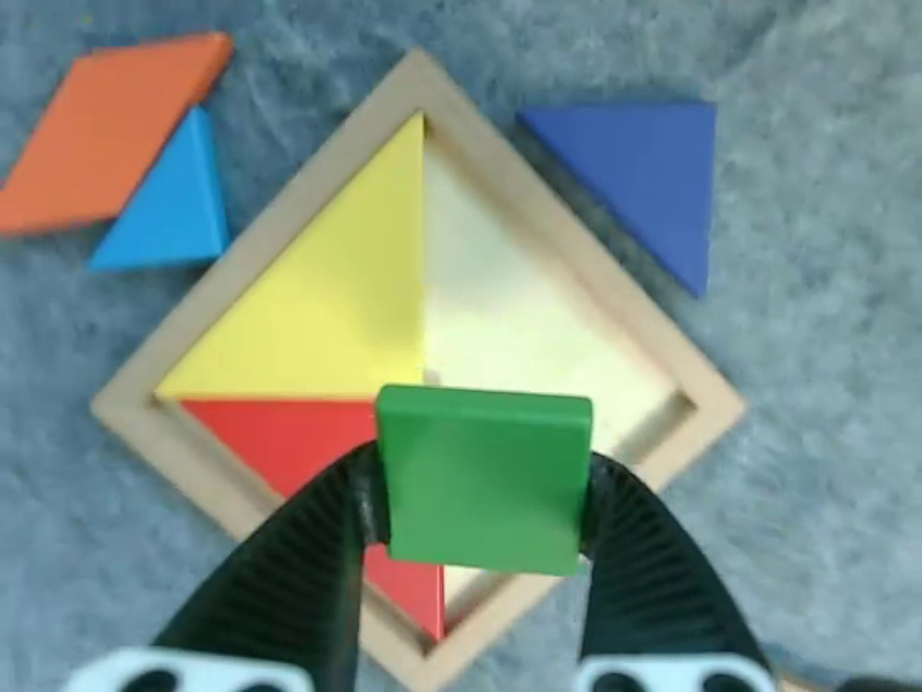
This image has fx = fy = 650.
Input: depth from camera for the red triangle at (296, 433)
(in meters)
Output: Its depth is about 0.166 meters.
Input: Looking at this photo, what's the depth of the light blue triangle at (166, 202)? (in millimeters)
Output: The depth is 156 millimeters.
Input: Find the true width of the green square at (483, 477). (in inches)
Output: Around 1.6 inches across.
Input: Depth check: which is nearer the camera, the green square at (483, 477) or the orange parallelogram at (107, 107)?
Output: The green square, I think.
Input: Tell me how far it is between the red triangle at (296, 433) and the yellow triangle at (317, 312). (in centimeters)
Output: ~3.2 centimeters
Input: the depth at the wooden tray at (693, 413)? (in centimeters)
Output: The camera is 16.9 centimeters from the wooden tray at (693, 413).
